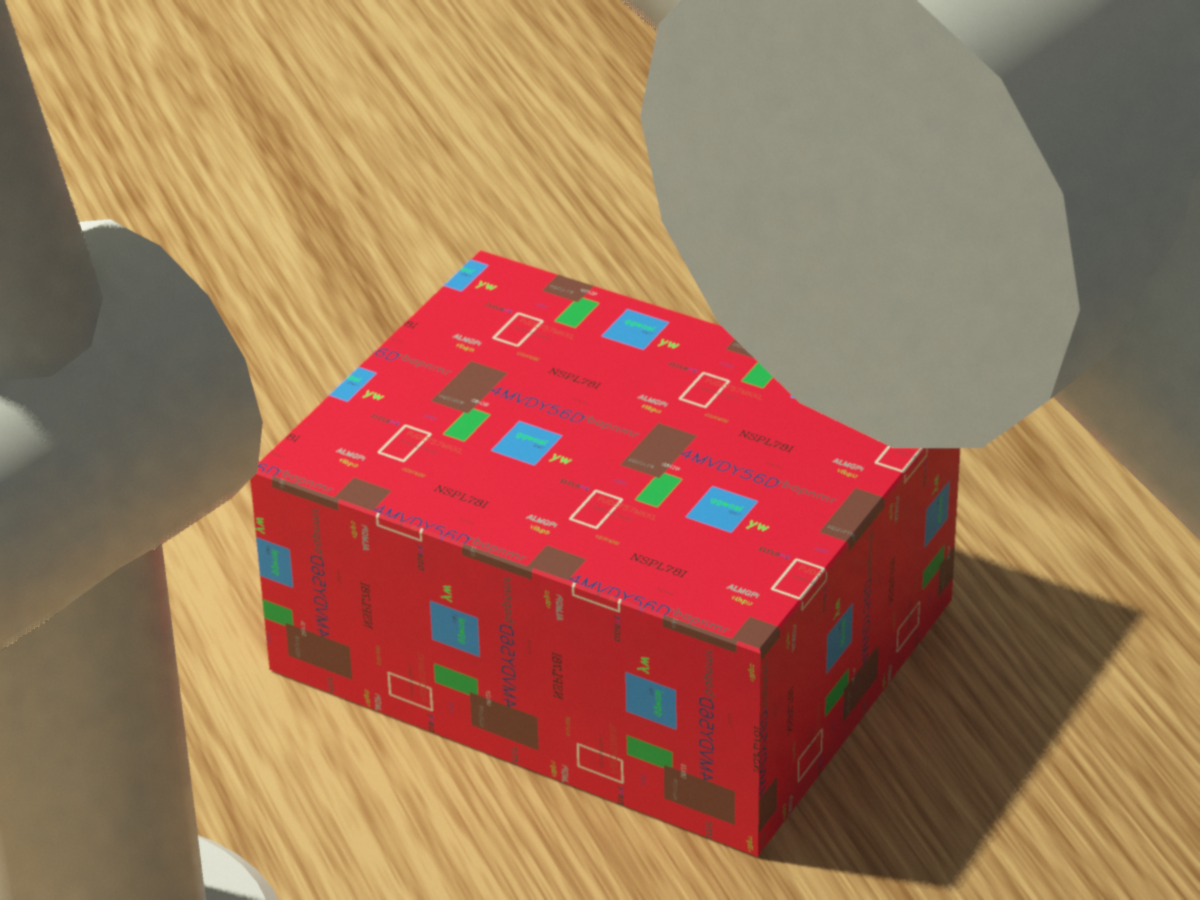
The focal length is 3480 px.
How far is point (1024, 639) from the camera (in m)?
1.017
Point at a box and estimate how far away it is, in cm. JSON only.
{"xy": [601, 550], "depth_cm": 93.5}
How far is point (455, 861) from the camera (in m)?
0.948
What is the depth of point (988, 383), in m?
0.459
